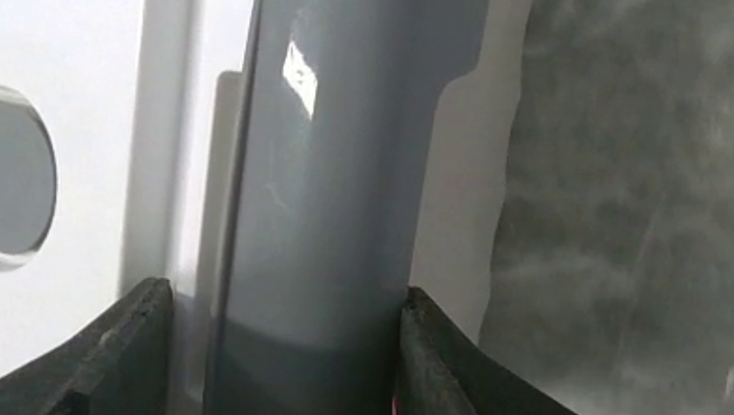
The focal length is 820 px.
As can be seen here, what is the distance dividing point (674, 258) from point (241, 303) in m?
0.163

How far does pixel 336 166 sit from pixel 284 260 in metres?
0.016

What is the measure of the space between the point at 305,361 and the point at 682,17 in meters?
0.173

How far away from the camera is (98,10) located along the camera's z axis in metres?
0.142

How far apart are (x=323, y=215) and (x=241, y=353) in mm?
26

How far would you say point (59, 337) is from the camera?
153mm

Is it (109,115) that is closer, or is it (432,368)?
(432,368)

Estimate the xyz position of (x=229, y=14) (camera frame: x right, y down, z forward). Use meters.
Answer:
(-0.022, -0.031, 0.131)

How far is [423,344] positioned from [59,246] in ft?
0.257

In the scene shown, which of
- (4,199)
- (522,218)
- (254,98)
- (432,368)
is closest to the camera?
(432,368)

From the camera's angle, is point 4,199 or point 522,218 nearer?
point 4,199

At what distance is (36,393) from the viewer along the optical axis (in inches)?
3.49

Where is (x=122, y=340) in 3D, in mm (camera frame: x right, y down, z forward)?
(-33, 18, 108)

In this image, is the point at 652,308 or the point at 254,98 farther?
the point at 652,308

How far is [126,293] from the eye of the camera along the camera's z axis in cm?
13.2

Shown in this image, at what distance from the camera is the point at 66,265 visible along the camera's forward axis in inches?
5.95

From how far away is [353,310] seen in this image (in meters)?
0.123

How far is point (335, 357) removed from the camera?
12.4cm

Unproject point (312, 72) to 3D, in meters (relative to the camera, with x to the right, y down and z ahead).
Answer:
(-0.008, -0.020, 0.118)

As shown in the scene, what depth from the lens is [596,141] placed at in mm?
255

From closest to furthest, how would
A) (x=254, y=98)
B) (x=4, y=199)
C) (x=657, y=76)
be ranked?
(x=254, y=98) → (x=4, y=199) → (x=657, y=76)

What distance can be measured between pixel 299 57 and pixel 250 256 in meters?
0.031

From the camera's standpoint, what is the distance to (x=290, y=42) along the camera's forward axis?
0.119 meters
